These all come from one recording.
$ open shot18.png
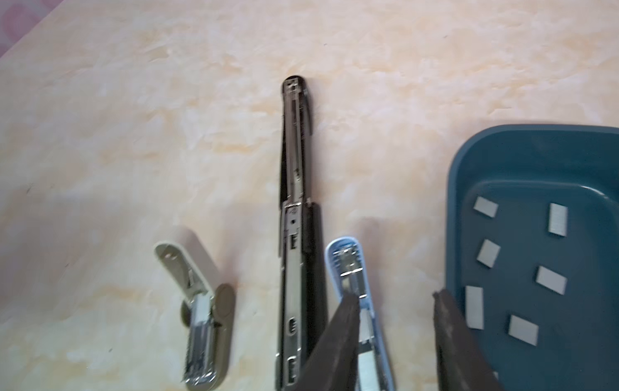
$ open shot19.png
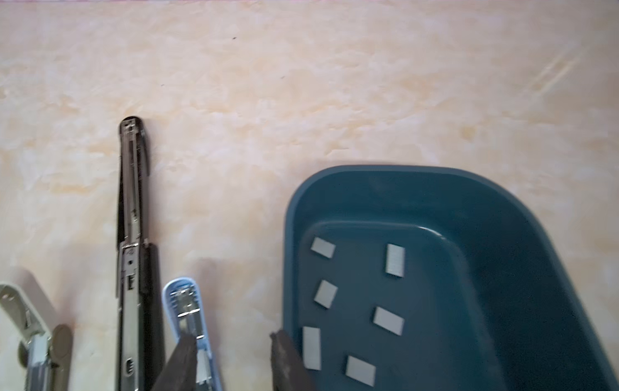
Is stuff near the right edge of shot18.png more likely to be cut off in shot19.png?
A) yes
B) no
B) no
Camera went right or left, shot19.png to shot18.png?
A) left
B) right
A) left
